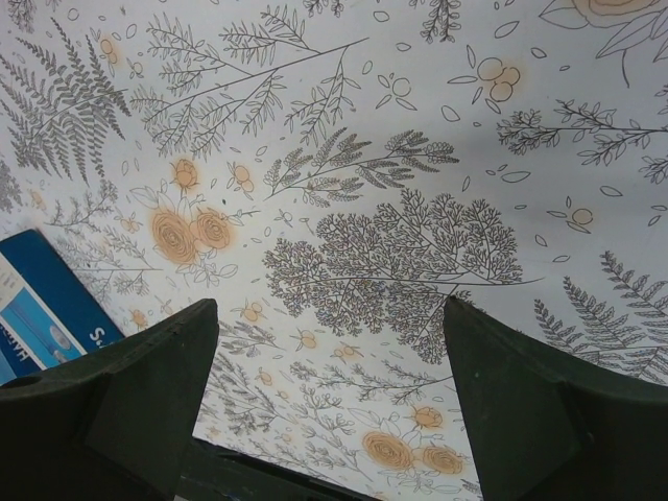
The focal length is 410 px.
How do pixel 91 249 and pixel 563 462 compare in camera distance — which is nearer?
pixel 563 462

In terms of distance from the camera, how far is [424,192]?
0.197 m

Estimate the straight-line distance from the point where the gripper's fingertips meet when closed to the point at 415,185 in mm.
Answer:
82

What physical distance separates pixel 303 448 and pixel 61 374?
0.306m

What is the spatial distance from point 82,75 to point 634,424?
31.6 cm

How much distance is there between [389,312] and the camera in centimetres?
24.0

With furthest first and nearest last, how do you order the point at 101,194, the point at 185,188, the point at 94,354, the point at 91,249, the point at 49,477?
the point at 91,249 → the point at 101,194 → the point at 185,188 → the point at 94,354 → the point at 49,477

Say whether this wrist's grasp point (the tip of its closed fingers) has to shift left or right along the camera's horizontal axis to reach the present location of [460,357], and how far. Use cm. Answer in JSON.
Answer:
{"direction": "right", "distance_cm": 4.1}

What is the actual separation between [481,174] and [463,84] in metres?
0.039

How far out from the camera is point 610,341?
0.191 m

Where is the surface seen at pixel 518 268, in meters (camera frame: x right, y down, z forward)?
(0.087, 0.007, 0.194)

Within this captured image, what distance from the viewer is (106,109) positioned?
262 millimetres

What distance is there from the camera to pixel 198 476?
1.570ft

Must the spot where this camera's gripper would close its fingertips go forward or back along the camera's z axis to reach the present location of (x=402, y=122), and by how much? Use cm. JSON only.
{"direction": "forward", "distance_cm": 3.6}

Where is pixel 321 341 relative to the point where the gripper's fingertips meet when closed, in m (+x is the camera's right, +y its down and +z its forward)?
(-0.007, 0.039, 0.127)

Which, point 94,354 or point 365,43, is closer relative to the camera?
point 94,354

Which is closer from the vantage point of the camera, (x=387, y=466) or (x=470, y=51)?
(x=470, y=51)

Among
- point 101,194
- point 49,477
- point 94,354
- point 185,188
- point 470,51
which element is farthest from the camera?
point 101,194

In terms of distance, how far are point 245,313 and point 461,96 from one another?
0.205 metres

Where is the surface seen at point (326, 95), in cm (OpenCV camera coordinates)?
(-0.4, -7.6, 19.5)

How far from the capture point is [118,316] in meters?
0.382

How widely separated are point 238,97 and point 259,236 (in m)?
0.082

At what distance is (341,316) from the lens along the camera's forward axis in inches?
10.16

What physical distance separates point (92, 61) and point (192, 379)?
0.747 ft

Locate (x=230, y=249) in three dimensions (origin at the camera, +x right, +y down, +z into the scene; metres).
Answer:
(-0.069, -0.003, 0.273)

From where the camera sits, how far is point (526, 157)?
170 mm

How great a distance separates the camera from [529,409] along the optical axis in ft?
0.273
